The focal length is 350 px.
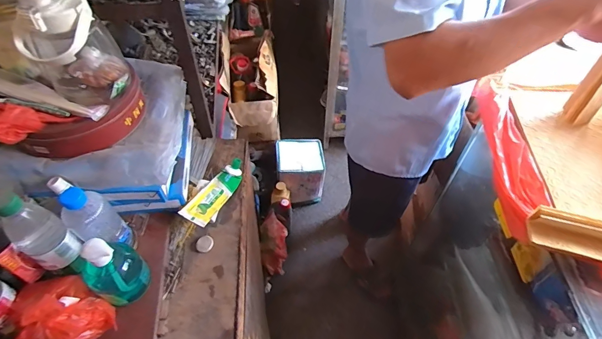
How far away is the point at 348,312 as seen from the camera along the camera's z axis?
1440 mm

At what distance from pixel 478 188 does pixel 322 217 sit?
97.0 centimetres

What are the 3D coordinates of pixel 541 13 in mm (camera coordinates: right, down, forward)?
(309, -201, 452)

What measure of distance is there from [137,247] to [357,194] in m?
0.67

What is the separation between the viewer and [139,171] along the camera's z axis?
1.942 ft

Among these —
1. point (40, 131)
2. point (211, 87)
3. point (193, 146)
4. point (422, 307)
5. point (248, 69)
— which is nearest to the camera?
point (40, 131)

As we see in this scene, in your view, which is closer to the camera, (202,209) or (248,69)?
(202,209)

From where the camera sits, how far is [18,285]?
1.982ft

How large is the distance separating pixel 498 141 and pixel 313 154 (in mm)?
976

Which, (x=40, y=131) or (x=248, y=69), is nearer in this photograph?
(x=40, y=131)

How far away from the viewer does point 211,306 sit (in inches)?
25.31

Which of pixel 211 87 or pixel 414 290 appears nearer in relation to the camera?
pixel 211 87

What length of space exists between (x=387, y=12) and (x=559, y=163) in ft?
1.31

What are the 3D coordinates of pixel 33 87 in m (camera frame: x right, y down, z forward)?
(-0.451, -0.138, 0.595)

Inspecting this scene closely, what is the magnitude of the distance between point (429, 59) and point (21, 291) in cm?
75.1

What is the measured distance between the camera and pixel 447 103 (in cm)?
74.3

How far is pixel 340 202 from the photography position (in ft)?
5.63

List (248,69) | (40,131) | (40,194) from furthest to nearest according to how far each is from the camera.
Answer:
(248,69) > (40,194) > (40,131)

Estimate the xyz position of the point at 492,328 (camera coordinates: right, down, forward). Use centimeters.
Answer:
(41.8, 34.7, 77.0)

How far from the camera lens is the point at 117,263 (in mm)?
575

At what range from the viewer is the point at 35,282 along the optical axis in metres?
0.61

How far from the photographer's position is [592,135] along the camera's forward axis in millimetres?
638

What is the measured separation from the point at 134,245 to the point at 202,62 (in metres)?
0.70
